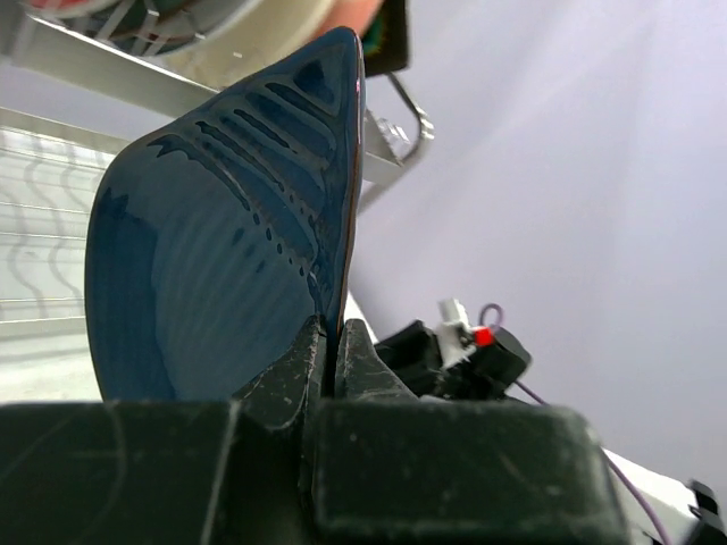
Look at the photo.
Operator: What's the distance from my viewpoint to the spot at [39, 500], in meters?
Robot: 0.030 meters
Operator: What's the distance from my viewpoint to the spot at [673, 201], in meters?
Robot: 0.728 meters
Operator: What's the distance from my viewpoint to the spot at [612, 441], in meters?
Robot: 0.794 meters
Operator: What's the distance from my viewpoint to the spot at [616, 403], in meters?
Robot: 0.788 meters
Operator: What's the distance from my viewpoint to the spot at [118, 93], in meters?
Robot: 0.271 meters
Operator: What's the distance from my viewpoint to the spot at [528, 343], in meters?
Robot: 0.854 meters
